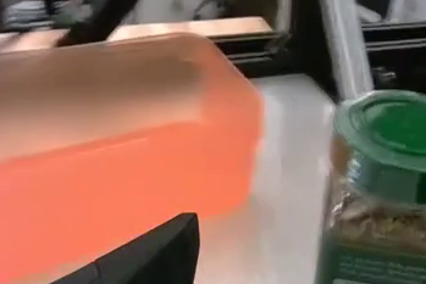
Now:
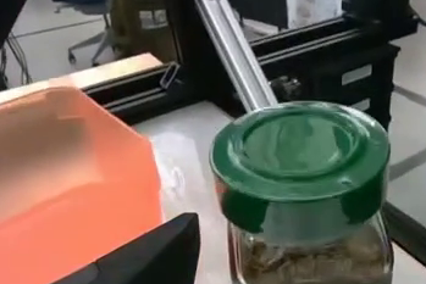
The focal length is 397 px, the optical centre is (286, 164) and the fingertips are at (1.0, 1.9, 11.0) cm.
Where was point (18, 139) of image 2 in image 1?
[145, 70]
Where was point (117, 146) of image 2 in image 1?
[226, 96]
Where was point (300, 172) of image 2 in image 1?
[404, 147]
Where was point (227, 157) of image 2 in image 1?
[349, 120]
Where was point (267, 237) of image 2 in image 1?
[363, 191]
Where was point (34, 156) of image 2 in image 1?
[153, 88]
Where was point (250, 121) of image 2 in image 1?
[372, 97]
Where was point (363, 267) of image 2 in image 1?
out of view
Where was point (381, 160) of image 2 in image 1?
out of view
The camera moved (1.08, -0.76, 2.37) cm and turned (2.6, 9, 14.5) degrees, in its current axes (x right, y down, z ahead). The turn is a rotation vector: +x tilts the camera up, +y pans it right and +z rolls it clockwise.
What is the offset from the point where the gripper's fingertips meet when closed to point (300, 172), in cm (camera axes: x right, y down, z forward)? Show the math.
Same point in image 1: (404, 147)
Lens distortion: small
With the camera's turn undone = (404, 147) rotated by (-2.6, -9, -14.5) degrees = (334, 145)
Disparity in x = 334 - 300 = 34 px
Pixels from centre = 334 - 286 = 48 px
Depth = (focal length × move right - pixels from centre × move ahead) / disparity = (397 × 1.08 - 48 × 2.37) / 34 = (428.76 - 113.76) / 34 = 315 / 34 = 9.3 cm
Right of the camera = (x - centre x) × depth / focal length = (300 - 286) × 9.3 / 397 = 0.3 cm
Down from the camera = (y - centre y) × depth / focal length = (172 - 164) × 9.3 / 397 = 0.2 cm
Offset = (right, down, depth) - fingertips = (0.3, 0.2, 9.3) - (1.0, 1.9, 11.0) = (-0.7, -1.7, -1.7) cm
Is that point where the fingertips would close? no
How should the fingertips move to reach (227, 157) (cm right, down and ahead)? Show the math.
Same point in image 1: (349, 120)
Lens distortion: small
With the camera's turn undone = (349, 120) rotated by (-2.6, -9, -14.5) degrees = (276, 132)
Disparity in x = 276 - 227 = 49 px
Pixels from centre = 276 - 286 = -10 px
Depth = (focal length × move right - pixels from centre × move ahead) / disparity = (397 × 1.08 - (-10) × 2.37) / 49 = (428.76 - (-23.7)) / 49 = 452.46 / 49 = 9.2 cm
Right of the camera = (x - centre x) × depth / focal length = (227 - 286) × 9.2 / 397 = -1.4 cm
Down from the camera = (y - centre y) × depth / focal length = (157 - 164) × 9.2 / 397 = -0.2 cm
Offset = (right, down, depth) - fingertips = (-1.4, -0.2, 9.2) - (1.0, 1.9, 11.0) = (-2.4, -2.1, -1.8) cm
Is that point where the fingertips would close? no
